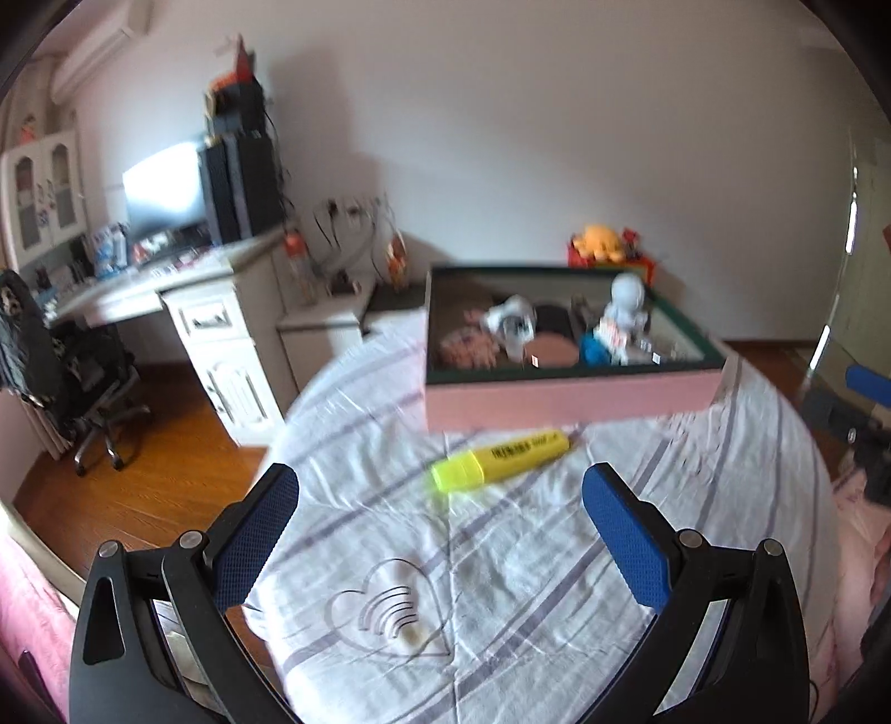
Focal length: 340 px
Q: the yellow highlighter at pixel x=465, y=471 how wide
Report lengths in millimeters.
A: 24 mm
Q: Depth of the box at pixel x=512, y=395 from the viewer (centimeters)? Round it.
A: 25 cm
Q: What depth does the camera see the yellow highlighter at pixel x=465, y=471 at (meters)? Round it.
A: 0.22 m
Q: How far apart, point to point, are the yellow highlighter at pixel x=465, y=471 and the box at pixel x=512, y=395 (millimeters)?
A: 68 mm
